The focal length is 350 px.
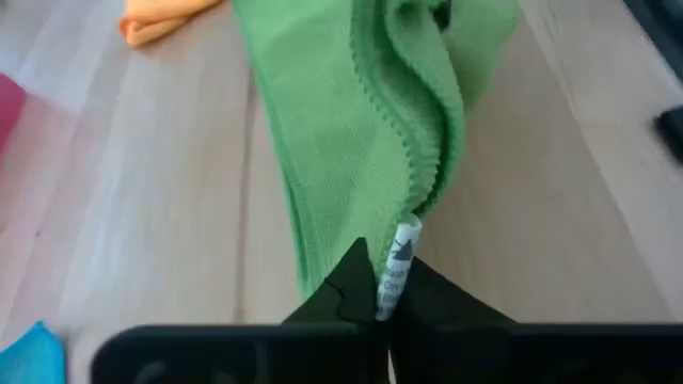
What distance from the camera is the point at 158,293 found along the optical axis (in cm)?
20.7

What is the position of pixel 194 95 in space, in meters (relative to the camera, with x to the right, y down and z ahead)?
(-0.121, -0.081, 0.277)

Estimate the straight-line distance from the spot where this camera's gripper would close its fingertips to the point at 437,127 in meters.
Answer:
0.04

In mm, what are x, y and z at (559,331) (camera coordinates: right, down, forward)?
(22, 14, 35)

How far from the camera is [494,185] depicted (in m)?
0.17

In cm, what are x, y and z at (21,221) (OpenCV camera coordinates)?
(-26.9, 2.2, 28.5)

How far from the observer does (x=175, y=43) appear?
1.052 ft

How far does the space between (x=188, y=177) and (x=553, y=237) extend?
0.727 feet

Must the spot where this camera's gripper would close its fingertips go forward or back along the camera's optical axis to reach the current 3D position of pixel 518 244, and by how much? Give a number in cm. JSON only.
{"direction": "forward", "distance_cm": 4.3}

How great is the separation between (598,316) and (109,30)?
0.49 m

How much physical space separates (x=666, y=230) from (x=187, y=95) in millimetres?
310

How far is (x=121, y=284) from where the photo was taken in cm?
22.0

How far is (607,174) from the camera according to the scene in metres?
0.15

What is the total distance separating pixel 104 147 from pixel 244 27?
156 millimetres

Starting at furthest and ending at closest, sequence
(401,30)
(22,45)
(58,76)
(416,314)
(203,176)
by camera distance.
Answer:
1. (22,45)
2. (58,76)
3. (203,176)
4. (401,30)
5. (416,314)

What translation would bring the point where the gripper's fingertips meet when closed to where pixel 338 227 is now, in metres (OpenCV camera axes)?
(-0.013, -0.002, 0.073)

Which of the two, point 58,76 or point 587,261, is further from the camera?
point 58,76

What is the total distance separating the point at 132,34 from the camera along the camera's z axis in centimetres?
32.8

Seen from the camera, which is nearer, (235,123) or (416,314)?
(416,314)

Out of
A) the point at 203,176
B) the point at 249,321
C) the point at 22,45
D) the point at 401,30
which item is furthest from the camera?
the point at 22,45

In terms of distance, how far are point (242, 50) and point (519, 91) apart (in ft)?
0.69

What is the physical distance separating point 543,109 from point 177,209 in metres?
0.23

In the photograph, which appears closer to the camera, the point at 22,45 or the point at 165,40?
the point at 165,40

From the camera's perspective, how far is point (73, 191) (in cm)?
27.9

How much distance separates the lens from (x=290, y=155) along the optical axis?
0.21 metres

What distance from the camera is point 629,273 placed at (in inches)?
5.30

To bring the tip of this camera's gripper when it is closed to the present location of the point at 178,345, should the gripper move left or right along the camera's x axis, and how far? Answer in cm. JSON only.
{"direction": "left", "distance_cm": 2.7}
